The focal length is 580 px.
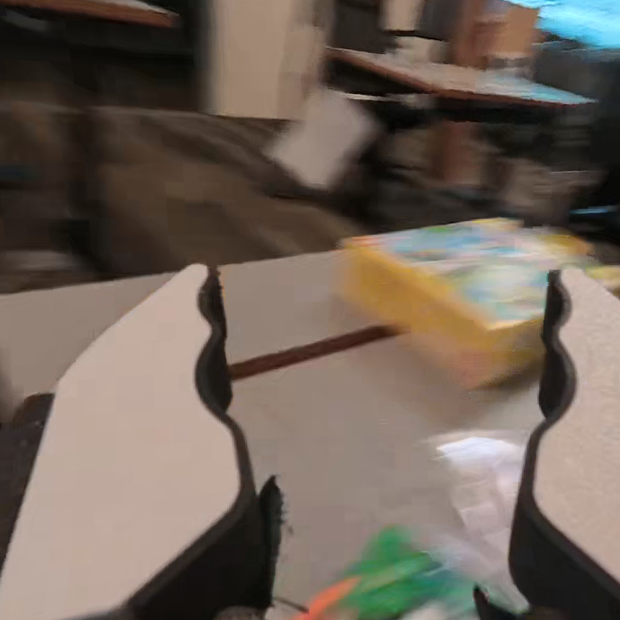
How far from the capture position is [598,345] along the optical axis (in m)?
0.093

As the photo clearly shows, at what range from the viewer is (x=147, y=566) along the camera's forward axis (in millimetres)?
68

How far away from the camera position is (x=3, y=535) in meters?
0.073

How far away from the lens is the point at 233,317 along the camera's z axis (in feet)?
1.754

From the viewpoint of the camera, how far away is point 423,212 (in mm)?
3191

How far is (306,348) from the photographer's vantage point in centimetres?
50.8

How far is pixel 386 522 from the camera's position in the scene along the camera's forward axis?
0.351 m

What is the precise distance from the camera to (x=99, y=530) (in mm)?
73
